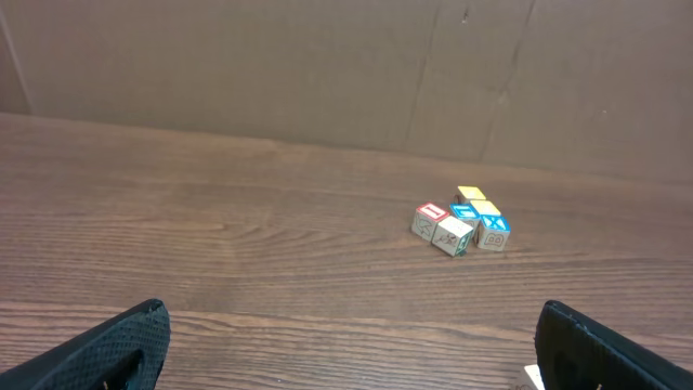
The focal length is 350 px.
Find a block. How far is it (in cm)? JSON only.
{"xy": [429, 215], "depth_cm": 40.5}
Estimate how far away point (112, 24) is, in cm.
50.9
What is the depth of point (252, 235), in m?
0.379
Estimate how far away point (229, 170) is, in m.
0.496
